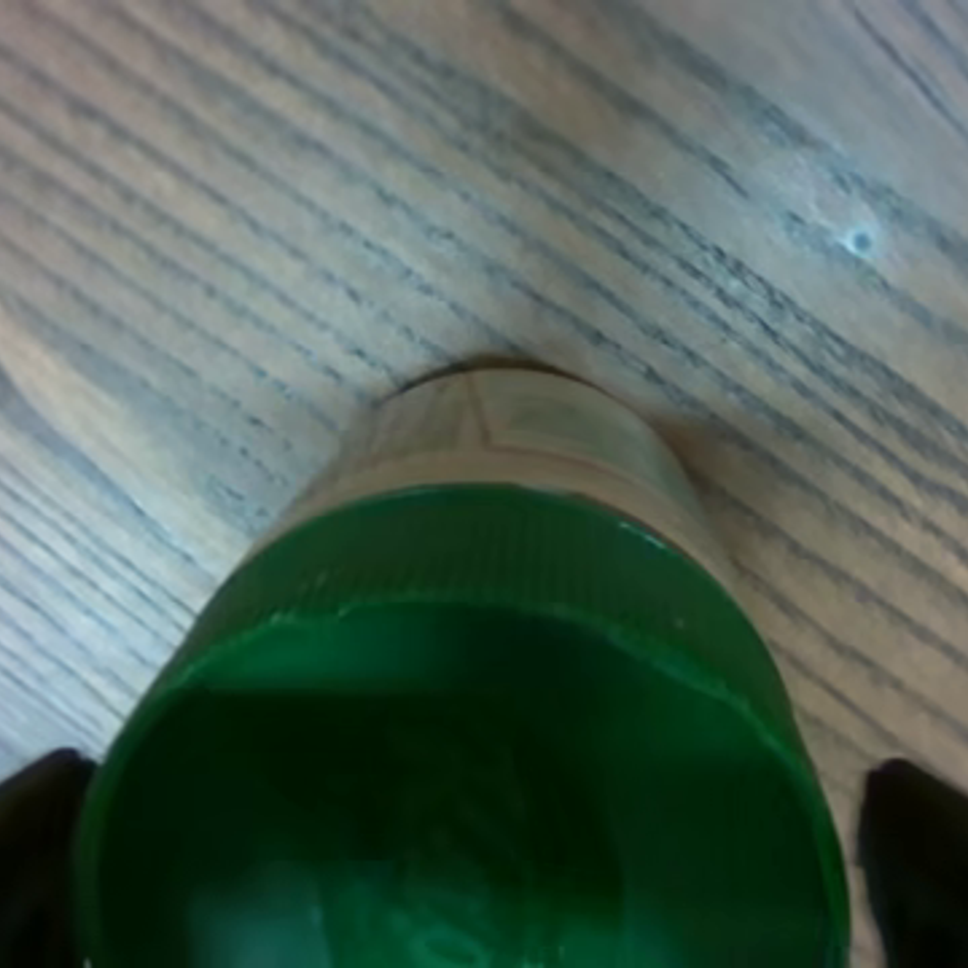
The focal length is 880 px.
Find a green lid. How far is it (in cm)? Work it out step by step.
Location: (461, 764)
Edge pixels: (126, 728), (788, 723)
Apparent size = √((788 - 126)² + (728 - 723)²) = 662 px
Physical size ≈ 5.4 cm
Depth = focal length × physical size / apparent size = 880 × 5.4 / 662 = 7.2 cm
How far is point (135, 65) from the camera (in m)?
0.13
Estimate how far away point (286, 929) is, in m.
0.08
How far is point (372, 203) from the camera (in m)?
0.13
